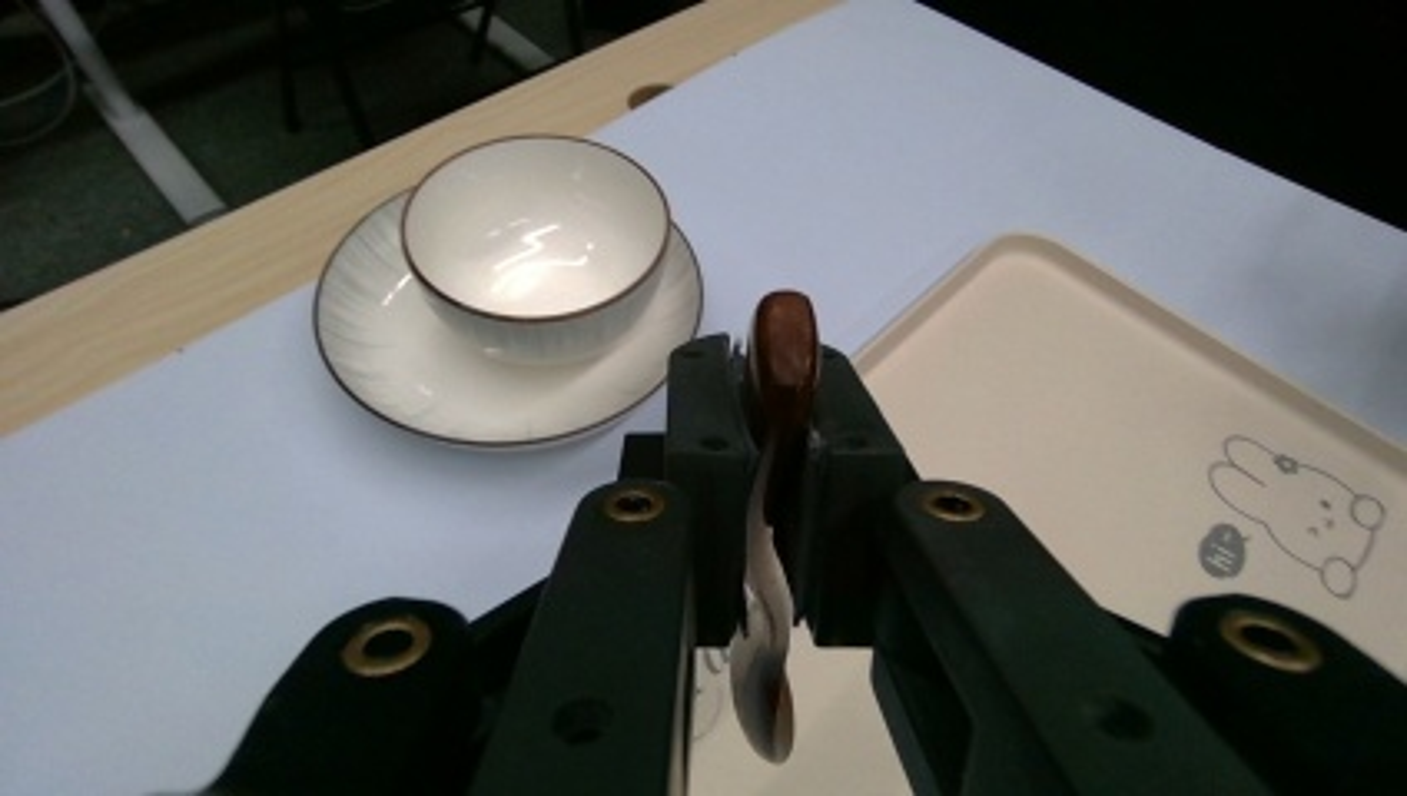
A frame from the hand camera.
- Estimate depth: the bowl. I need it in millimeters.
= 351
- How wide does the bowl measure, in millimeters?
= 109
